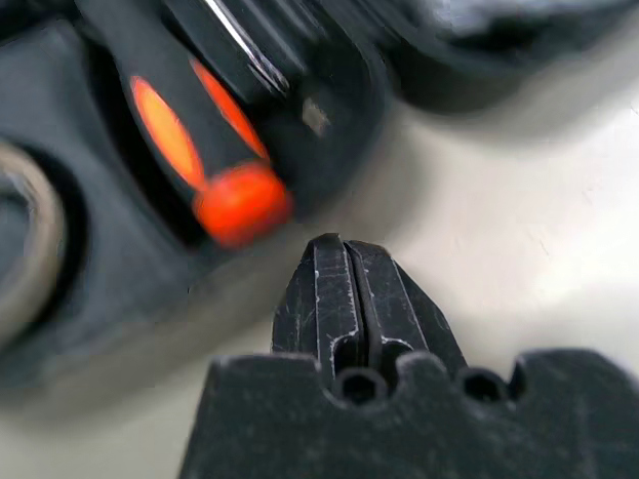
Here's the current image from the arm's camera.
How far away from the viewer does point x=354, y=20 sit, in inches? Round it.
4 in
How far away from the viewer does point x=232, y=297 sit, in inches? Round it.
4 in
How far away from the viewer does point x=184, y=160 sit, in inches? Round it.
4 in
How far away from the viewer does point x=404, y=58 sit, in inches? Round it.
4 in
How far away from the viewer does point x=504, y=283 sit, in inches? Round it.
4 in
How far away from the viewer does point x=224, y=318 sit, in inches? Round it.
4 in
